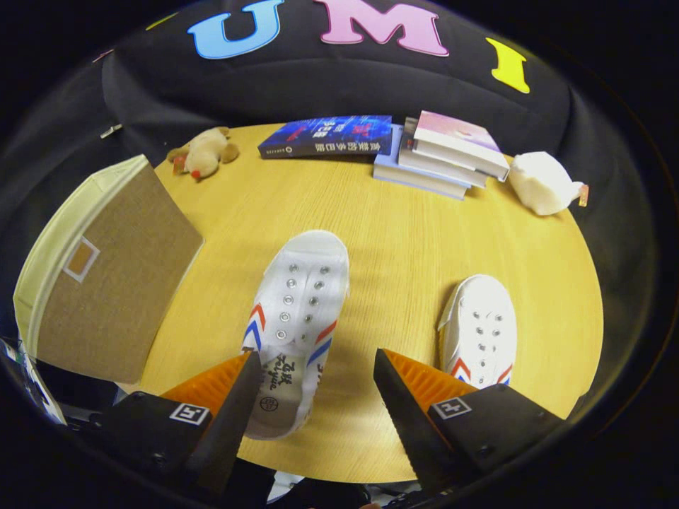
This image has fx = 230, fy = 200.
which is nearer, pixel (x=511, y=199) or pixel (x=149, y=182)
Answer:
pixel (x=149, y=182)
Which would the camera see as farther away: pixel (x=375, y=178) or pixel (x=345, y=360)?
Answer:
pixel (x=375, y=178)
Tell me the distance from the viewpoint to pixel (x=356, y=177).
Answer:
39.0 centimeters
